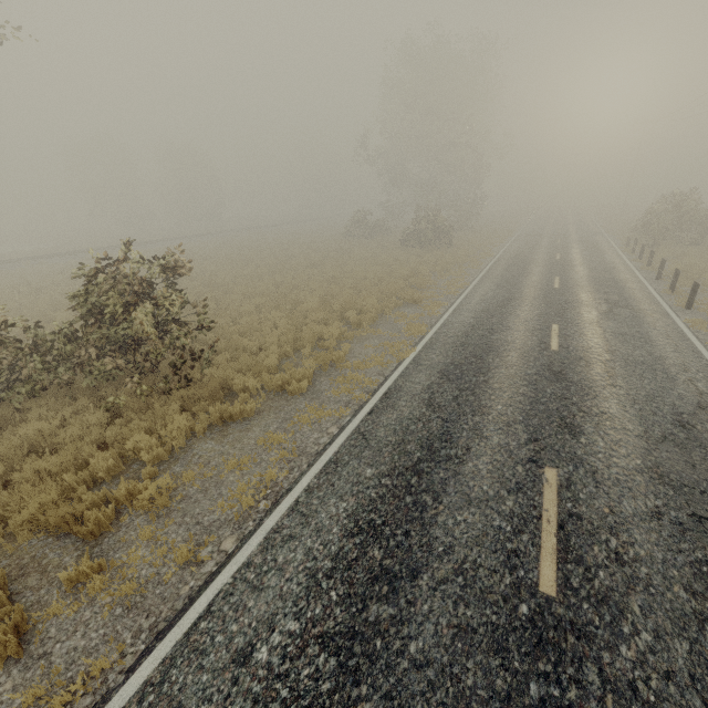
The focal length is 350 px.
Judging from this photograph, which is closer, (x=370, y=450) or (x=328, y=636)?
(x=328, y=636)

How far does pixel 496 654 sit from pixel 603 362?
26.4 ft

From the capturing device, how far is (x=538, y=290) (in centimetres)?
1558

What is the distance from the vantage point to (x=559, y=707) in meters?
3.16

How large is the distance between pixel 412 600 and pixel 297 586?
1.38m

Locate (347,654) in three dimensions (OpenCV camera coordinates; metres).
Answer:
(-0.06, 3.08, 3.63)

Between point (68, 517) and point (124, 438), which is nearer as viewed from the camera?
point (68, 517)

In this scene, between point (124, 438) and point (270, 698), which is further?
point (124, 438)

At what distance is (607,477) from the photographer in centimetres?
560

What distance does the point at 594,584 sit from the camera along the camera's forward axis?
411 centimetres

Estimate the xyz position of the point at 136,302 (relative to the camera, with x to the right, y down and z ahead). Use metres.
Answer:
(-5.00, -1.18, 8.15)

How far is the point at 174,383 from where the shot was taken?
28.6 feet

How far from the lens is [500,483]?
557cm

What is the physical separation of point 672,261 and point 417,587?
82.6 feet

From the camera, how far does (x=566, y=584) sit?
4125 mm

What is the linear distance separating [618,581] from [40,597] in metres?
7.17

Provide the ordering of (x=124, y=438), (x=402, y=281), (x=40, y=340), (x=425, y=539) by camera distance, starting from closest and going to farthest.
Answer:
(x=425, y=539) → (x=124, y=438) → (x=40, y=340) → (x=402, y=281)

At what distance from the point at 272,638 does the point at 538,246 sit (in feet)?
96.5

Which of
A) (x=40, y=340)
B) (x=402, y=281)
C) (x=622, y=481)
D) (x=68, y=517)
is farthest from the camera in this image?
(x=402, y=281)

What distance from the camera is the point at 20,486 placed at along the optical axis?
6.27 metres
